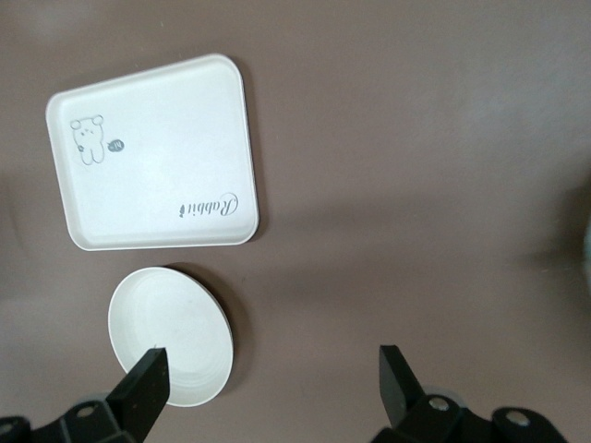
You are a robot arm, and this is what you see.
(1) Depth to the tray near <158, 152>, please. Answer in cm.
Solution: 45.5 centimetres.
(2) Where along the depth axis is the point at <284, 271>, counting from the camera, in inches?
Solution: 16.9 inches.
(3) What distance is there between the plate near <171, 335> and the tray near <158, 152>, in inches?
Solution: 9.8 inches.
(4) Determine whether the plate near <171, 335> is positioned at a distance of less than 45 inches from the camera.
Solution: Yep.
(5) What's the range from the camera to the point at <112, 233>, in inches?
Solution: 19.8 inches.
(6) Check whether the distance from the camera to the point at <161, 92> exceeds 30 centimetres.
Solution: Yep.
